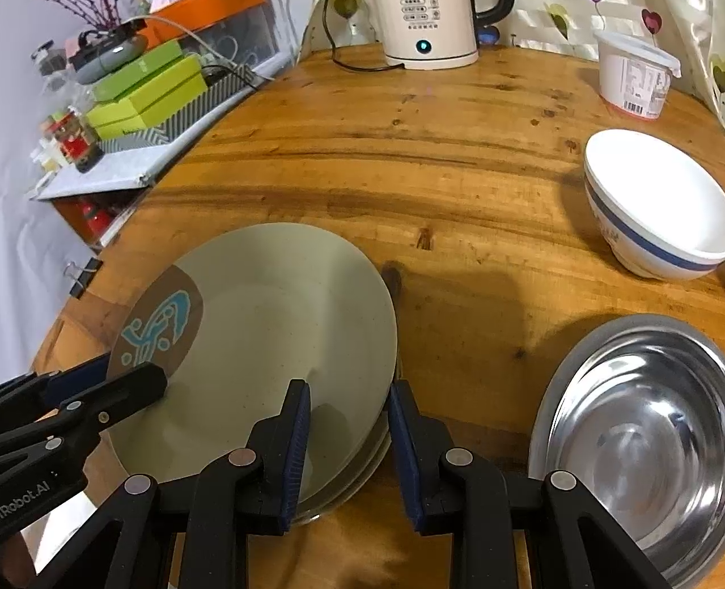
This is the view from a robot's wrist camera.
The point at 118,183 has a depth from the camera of 429 mm.
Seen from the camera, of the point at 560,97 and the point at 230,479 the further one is the point at 560,97.
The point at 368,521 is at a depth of 133 mm.
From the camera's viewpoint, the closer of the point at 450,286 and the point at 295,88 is the point at 450,286.
